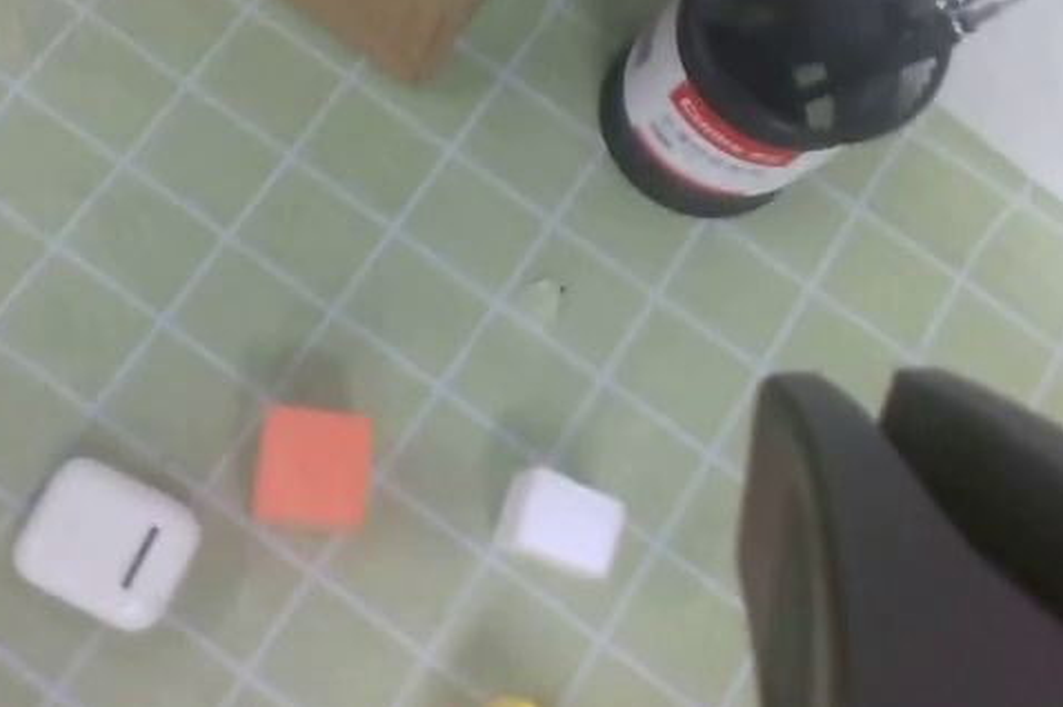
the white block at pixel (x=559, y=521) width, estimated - 42 mm
